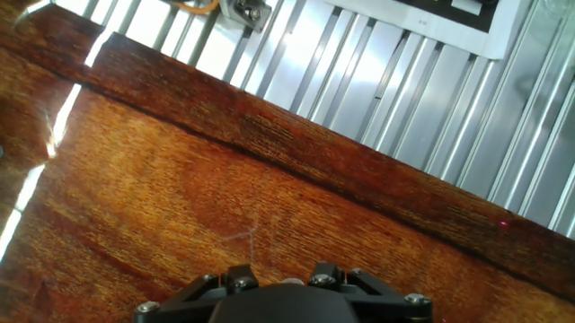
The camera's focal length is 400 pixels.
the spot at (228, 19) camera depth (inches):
17
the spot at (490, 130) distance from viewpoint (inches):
18
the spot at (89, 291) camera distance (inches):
17
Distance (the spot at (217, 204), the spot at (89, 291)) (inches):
6
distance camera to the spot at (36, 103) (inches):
17
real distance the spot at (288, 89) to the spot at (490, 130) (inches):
9
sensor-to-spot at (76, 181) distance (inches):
17
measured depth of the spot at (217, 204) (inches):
17
